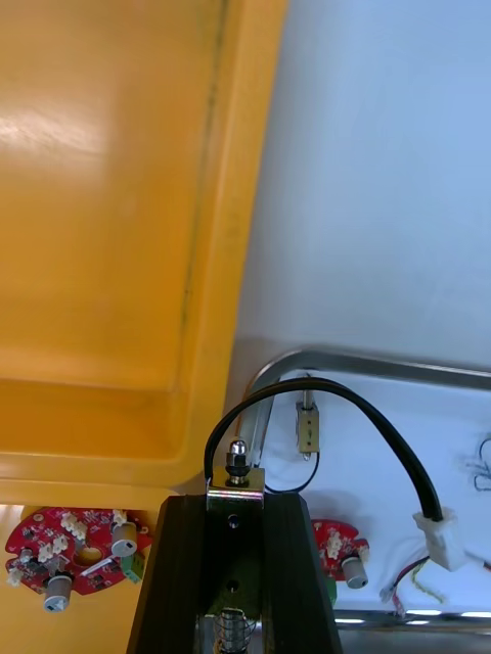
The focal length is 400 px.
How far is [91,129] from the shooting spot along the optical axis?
21.1 cm

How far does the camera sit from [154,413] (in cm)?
23.3

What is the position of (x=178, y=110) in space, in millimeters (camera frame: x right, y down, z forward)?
(-31, -111, 214)

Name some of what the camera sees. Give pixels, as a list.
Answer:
- white connector (442,538)

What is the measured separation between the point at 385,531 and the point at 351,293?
0.642 ft

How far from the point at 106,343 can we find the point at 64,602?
0.177 metres

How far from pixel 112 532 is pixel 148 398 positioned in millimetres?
101

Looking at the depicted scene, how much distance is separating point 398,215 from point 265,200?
0.084m

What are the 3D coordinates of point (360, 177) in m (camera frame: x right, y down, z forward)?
(0.074, -0.083, 0.237)

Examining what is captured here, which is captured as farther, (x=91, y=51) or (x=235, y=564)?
(x=91, y=51)

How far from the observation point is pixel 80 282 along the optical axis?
0.760 ft

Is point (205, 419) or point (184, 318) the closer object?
point (205, 419)

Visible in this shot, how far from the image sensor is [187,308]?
0.244 metres

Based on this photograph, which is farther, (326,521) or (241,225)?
(326,521)

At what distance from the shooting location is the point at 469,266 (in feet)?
0.860

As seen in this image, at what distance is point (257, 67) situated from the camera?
156 millimetres

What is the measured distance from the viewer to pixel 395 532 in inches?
12.31

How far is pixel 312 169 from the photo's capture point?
232 millimetres
